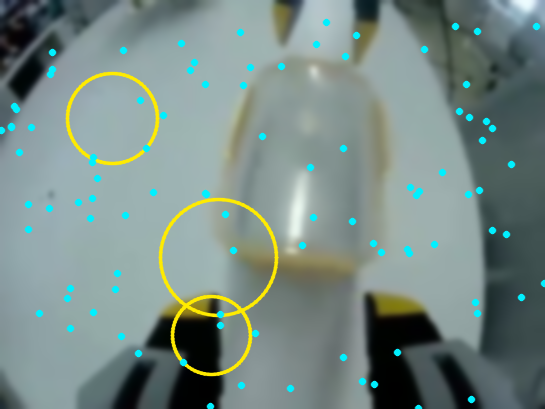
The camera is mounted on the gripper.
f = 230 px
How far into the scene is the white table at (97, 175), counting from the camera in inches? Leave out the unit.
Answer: 9.8
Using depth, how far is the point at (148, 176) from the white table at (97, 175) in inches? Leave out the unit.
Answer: 3.7
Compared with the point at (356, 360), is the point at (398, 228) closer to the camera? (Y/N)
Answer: N
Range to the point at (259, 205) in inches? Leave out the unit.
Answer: 8.7
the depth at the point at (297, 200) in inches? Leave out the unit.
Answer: 8.7
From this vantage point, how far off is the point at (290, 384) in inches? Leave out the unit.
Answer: 6.4
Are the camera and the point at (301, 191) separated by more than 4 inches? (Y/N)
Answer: Y
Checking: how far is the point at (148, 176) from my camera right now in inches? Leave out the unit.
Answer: 9.5
